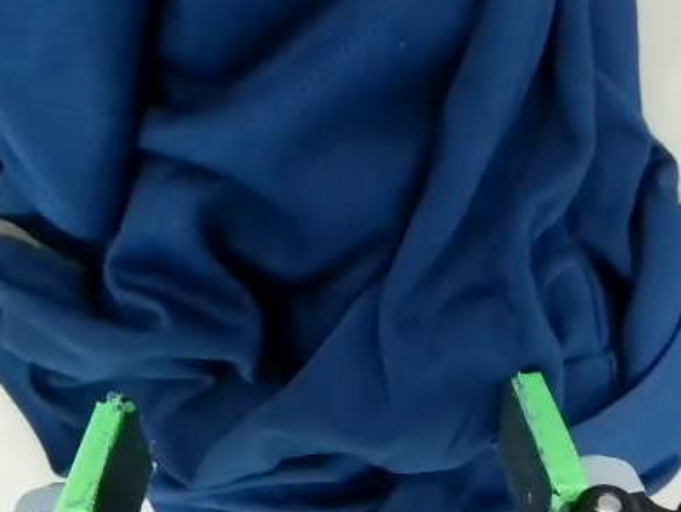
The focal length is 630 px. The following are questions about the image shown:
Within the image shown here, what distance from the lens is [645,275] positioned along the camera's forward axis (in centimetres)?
15.6

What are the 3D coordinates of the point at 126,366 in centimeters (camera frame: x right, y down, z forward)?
(-5.7, 2.9, 16.0)

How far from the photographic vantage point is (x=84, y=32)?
0.115 meters

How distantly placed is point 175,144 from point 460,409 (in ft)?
0.282

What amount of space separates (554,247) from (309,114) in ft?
0.232

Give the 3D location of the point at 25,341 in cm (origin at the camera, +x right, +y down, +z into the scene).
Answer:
(-9.4, 2.6, 17.3)

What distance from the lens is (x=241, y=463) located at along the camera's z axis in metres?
0.161

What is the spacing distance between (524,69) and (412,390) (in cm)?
7.4

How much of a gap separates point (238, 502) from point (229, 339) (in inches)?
3.21

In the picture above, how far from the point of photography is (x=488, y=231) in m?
0.130

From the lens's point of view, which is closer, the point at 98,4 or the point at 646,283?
the point at 98,4

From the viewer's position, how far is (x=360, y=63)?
113 mm

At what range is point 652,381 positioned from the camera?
0.154m

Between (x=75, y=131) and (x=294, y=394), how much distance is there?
0.076 m

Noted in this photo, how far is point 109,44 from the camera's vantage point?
0.118m

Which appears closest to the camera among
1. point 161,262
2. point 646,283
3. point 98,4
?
point 98,4

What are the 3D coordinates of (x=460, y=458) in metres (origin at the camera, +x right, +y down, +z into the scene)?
(0.029, 0.049, 0.146)

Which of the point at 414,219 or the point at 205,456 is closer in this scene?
the point at 414,219

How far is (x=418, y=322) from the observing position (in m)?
0.136

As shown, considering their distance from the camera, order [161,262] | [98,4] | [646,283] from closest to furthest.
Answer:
[98,4] → [161,262] → [646,283]

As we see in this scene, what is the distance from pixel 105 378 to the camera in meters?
0.167

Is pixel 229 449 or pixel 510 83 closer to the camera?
pixel 510 83

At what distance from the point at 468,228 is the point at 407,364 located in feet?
0.110
